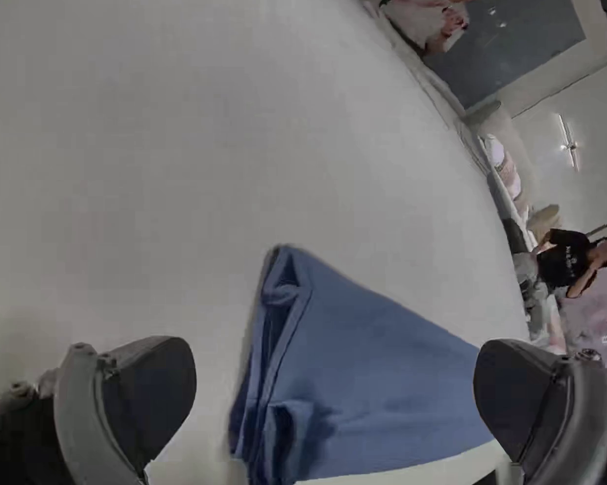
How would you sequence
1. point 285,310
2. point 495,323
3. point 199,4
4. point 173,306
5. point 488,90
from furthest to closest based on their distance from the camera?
point 488,90 > point 495,323 > point 199,4 > point 285,310 > point 173,306

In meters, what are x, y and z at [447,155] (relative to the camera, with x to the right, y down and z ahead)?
(0.362, -0.217, 0.615)

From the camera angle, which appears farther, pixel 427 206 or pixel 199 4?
pixel 427 206

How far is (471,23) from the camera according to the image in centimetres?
176.7

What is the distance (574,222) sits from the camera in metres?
3.44

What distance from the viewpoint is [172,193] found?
0.461ft

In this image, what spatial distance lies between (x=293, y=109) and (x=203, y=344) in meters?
0.21

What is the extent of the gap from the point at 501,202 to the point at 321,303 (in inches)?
93.99

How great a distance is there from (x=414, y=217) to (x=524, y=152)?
11.724 feet

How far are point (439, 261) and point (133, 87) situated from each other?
0.37m

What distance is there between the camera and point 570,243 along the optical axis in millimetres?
1392

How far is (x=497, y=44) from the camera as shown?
1834 millimetres

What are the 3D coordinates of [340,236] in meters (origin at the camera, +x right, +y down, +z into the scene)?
(0.029, -0.005, 0.220)

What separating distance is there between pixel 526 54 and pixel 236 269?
3.44 meters

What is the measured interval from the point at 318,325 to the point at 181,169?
0.12m

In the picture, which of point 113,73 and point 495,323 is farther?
point 495,323

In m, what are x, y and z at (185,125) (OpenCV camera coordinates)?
(-0.077, -0.072, 0.158)

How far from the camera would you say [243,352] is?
0.14m

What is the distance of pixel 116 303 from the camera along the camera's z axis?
105 millimetres

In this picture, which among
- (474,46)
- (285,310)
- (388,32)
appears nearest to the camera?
(285,310)

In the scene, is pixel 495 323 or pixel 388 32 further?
pixel 388 32

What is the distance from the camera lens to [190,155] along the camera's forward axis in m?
0.15

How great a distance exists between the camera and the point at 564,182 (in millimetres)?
2878
